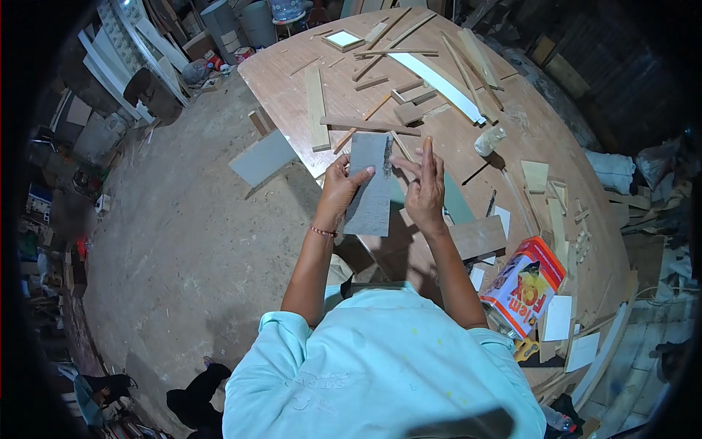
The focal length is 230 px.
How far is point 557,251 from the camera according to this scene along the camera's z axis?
0.580 metres

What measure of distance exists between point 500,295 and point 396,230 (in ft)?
1.067

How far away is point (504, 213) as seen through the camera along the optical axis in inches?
23.15

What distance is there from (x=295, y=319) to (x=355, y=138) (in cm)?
30.3

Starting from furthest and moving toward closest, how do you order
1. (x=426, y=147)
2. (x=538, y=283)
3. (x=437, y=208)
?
(x=538, y=283) → (x=437, y=208) → (x=426, y=147)

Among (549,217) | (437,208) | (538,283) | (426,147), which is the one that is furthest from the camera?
(549,217)

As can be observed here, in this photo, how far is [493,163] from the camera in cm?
65.1

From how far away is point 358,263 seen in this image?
1.348 metres

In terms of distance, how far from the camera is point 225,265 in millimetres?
1291

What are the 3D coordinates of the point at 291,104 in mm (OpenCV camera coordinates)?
(-249, -430, 674)

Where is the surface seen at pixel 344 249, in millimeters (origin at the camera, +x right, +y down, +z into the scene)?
(-113, 133, 1367)

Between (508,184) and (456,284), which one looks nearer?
(456,284)

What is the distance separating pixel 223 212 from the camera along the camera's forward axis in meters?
1.368

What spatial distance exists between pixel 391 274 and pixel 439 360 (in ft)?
1.117

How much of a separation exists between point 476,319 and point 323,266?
0.282 meters

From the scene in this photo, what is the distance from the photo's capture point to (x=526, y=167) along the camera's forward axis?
634 millimetres

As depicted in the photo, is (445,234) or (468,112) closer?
(445,234)

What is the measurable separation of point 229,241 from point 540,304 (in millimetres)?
1658

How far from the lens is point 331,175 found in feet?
1.106

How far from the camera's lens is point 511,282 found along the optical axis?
0.464m

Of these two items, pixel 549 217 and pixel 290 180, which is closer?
pixel 549 217

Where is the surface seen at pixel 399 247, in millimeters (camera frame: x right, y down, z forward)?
(95, 54, 579)

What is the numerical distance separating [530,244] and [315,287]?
1.852 ft
